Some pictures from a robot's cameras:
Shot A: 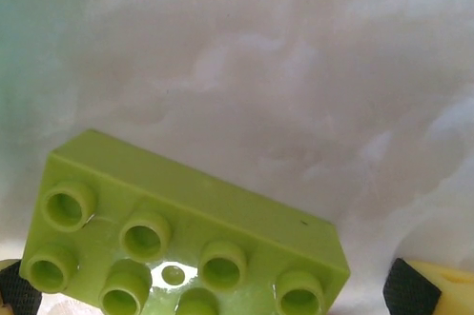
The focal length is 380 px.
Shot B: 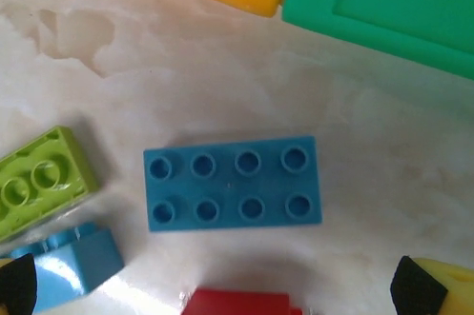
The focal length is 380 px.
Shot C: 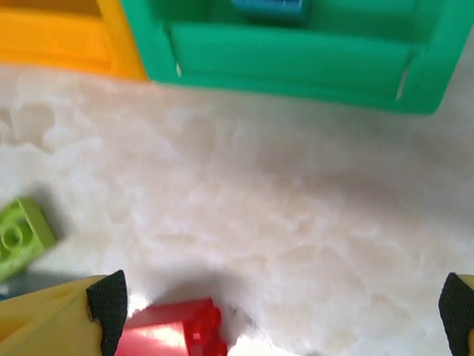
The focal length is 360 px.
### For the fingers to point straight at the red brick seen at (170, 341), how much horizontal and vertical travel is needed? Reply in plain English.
Go 4.6 centimetres to the left and 6.2 centimetres down.

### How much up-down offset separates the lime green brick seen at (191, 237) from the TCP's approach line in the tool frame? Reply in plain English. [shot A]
Move 2.3 centimetres up.

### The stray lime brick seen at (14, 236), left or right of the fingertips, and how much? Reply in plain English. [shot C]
About 14.4 centimetres to the left.

